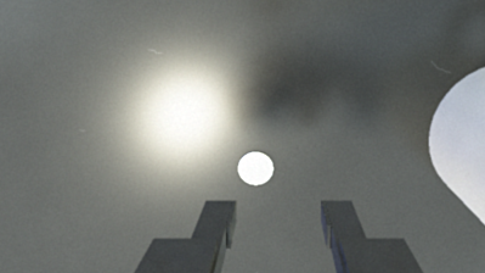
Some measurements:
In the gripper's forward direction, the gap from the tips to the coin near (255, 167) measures 6.2 cm.
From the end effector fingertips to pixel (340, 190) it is 7.8 cm.
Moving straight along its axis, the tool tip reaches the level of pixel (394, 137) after 6.5 cm.
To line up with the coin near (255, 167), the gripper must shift left.
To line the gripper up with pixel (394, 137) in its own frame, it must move 1.1 cm up.
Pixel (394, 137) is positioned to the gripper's right.
